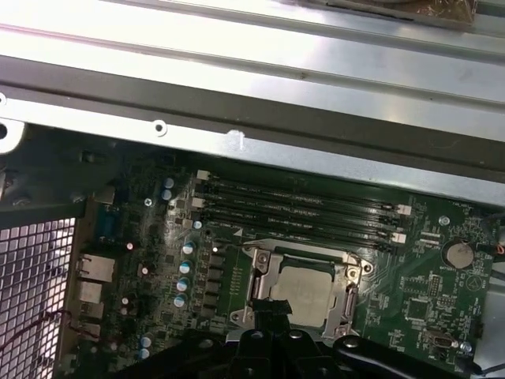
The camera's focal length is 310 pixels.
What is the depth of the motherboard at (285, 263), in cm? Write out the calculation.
True size ~ 31.5 cm
Edge pixels: (80, 263), (491, 263)
Size in pixels = 491 - 80 = 411 px
Depth = focal length * true size / size in pixels = 310 * 31.5 / 411 = 23.8 cm
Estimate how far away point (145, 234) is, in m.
0.249
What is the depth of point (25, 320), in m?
0.177
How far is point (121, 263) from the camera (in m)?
0.240
